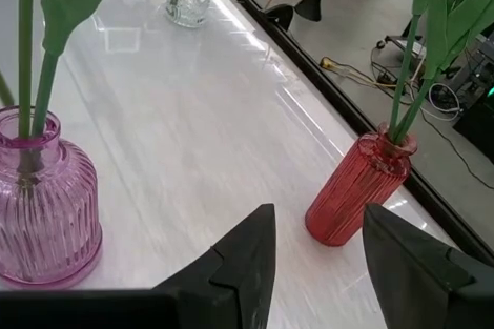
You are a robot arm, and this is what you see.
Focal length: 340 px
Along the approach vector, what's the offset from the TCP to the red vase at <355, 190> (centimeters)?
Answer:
Roughly 16.8 centimeters.
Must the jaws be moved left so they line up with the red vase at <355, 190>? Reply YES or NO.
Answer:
NO
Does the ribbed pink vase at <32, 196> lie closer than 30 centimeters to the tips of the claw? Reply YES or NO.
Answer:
YES
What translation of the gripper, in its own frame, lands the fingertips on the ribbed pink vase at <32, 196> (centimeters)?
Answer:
14.6 centimeters left, then 2.4 centimeters down, then 6.3 centimeters forward.
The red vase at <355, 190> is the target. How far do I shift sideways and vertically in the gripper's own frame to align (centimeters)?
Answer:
4.7 centimeters right, then 7.0 centimeters down.
